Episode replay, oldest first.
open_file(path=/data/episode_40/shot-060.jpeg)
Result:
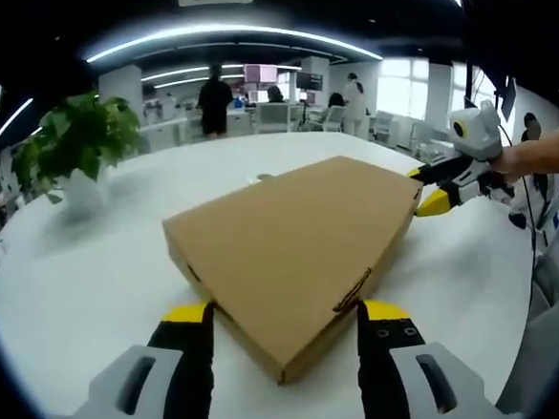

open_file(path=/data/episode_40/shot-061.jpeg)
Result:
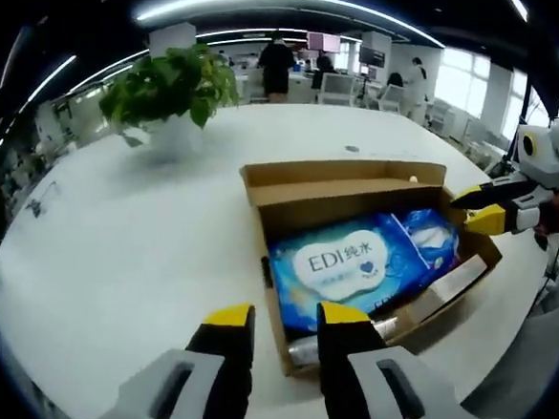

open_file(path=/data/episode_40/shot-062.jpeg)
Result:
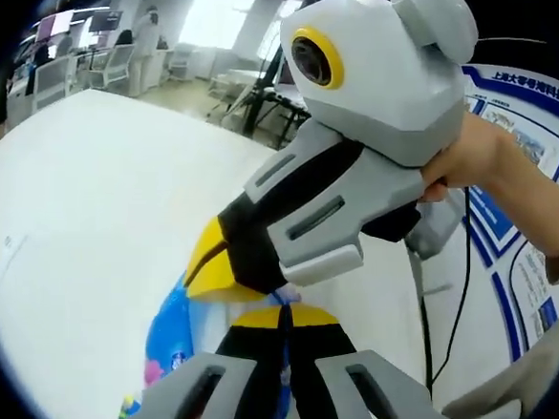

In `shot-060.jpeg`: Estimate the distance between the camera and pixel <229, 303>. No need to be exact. 0.09 m.
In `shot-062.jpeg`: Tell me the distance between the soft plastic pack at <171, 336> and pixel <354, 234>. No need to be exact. 0.12 m.
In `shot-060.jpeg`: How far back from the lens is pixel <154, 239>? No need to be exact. 0.28 m.
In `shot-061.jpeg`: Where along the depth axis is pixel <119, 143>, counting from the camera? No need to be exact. 0.65 m.
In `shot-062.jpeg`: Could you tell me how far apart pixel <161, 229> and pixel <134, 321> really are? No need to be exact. 0.11 m.
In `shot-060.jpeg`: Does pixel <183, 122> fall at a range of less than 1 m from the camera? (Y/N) N.
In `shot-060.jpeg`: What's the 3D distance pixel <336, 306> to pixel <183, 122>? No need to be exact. 3.27 m.
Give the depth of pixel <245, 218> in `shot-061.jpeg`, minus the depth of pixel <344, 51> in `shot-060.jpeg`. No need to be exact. -3.87 m.
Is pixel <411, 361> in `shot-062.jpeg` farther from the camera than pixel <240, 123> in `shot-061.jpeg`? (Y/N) N.
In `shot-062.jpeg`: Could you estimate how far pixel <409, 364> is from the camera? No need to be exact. 0.17 m.
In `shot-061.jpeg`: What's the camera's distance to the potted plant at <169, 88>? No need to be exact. 0.31 m.
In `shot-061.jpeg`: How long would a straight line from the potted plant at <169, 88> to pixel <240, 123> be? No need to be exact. 0.38 m.
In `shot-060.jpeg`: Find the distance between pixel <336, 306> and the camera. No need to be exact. 0.09 m.
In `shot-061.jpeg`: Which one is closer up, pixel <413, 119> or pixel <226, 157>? Pixel <226, 157>.
